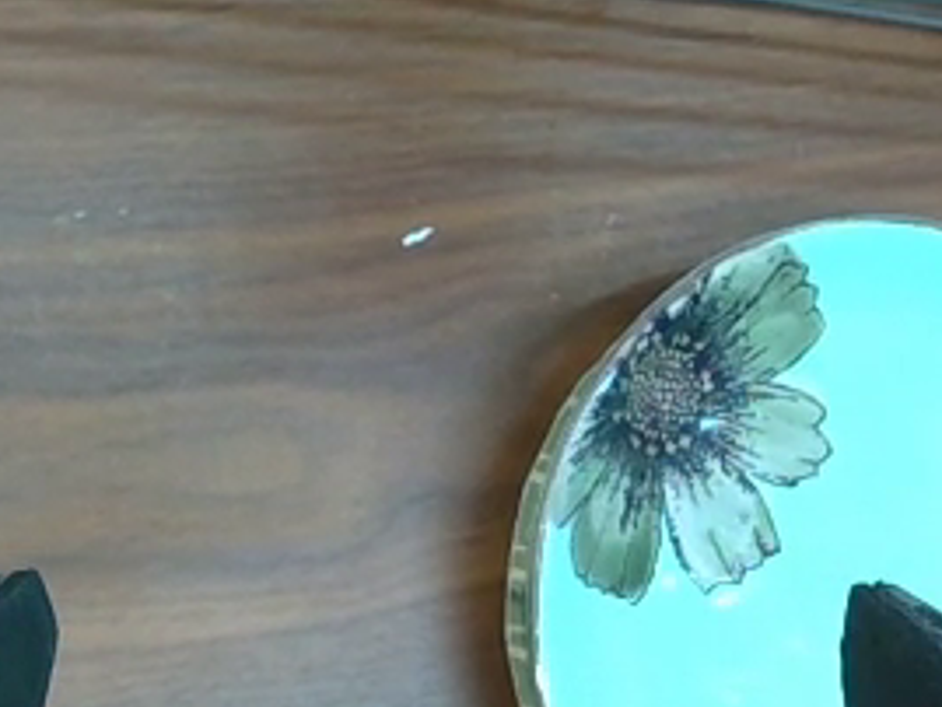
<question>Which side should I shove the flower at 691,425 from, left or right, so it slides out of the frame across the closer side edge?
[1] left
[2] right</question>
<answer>1</answer>
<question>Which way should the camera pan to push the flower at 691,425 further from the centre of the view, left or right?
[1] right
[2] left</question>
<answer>2</answer>
